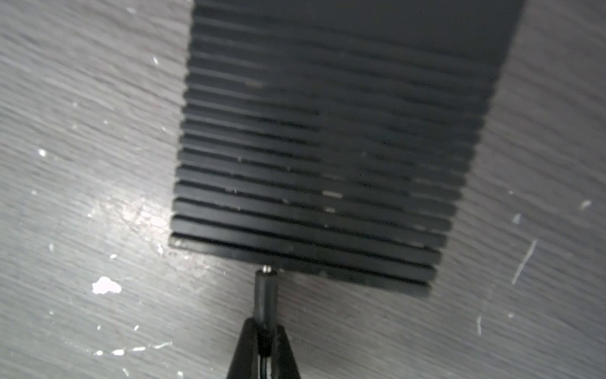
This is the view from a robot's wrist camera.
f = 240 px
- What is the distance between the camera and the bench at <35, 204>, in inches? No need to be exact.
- Approx. 3 in.
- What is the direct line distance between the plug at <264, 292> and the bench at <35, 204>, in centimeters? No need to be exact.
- Approx. 9 cm.
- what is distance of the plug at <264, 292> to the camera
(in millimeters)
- Approx. 81 mm.
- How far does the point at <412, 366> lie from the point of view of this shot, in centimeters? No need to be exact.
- Approx. 10 cm.
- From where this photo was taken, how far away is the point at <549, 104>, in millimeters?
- Approx. 86 mm.
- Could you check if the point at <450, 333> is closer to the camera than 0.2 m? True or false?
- True.
